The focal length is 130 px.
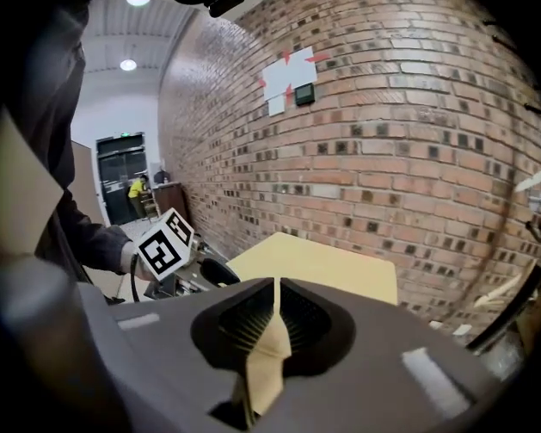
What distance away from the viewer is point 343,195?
48.1cm

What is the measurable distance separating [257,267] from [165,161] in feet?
12.656

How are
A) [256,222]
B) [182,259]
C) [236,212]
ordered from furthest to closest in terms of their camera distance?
[236,212]
[256,222]
[182,259]

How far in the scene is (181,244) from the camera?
0.165 m

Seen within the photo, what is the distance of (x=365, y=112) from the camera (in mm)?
319

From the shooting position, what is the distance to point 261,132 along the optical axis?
2.115 feet

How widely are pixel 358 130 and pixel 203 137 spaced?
1.291 metres

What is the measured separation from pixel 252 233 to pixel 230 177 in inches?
18.05

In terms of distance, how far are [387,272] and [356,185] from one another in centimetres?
35.5

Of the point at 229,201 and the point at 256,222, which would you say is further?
the point at 229,201

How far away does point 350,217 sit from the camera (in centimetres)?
48.8

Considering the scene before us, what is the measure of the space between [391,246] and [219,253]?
173.1 cm

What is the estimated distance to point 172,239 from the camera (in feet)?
0.505

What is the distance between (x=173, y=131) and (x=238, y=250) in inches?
94.49

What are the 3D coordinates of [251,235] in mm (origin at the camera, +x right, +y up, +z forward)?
(-147, -147, 998)

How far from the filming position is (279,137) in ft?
1.919

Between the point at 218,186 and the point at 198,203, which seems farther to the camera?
the point at 198,203

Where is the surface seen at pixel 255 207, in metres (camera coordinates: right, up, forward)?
(-0.098, 0.057, 0.865)

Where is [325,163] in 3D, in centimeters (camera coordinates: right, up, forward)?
(22.4, 21.9, 48.8)

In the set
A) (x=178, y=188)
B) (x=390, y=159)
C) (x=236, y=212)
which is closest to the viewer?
(x=390, y=159)

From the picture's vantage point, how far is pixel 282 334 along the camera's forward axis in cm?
25.0

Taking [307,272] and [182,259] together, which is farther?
[307,272]

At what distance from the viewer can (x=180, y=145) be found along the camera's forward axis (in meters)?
1.633
